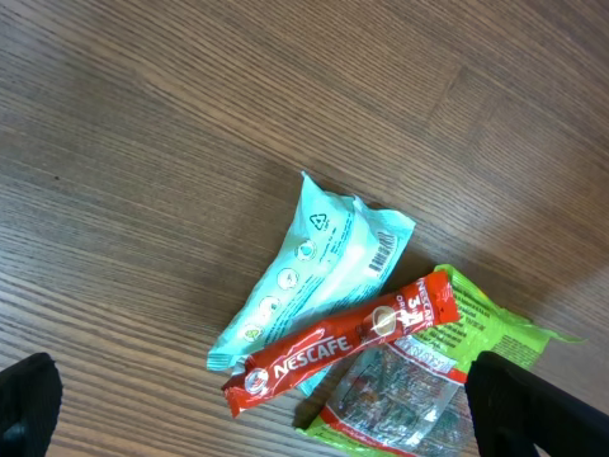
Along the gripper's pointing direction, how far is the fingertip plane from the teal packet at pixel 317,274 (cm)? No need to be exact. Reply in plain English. The teal packet at pixel 317,274 lies ahead of the gripper tips, along the gripper axis, by 12 centimetres.
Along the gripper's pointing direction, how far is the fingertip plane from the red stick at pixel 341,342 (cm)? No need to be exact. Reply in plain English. The red stick at pixel 341,342 lies ahead of the gripper tips, along the gripper axis, by 11 centimetres.
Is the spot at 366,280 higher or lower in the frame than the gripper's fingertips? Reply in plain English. In the frame, the spot at 366,280 appears higher than the gripper's fingertips.
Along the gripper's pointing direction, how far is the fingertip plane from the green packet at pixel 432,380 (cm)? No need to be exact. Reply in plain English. The green packet at pixel 432,380 lies ahead of the gripper tips, along the gripper axis, by 14 centimetres.
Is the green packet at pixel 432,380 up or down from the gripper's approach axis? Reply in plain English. For pointing at the green packet at pixel 432,380, the required vertical shift in the end effector's frame is down.
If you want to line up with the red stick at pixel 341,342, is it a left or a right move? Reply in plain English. In this image, the red stick at pixel 341,342 sits on the gripper's right.
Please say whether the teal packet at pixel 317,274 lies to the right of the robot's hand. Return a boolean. True
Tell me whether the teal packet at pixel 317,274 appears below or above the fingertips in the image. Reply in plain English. In the image, the teal packet at pixel 317,274 is above the fingertips.
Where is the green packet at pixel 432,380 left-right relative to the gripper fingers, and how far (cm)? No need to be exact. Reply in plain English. Seen from the wrist camera, the green packet at pixel 432,380 is offset from the fingertips by 12 centimetres to the right.
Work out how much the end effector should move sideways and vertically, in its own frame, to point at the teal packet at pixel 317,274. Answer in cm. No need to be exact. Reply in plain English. The sideways and vertical offset from the gripper's axis to the teal packet at pixel 317,274 is 3 centimetres to the right and 5 centimetres down.
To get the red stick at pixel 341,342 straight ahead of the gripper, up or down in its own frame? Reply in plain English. To aim directly at the red stick at pixel 341,342, the end effector must shift, in its own frame, down.
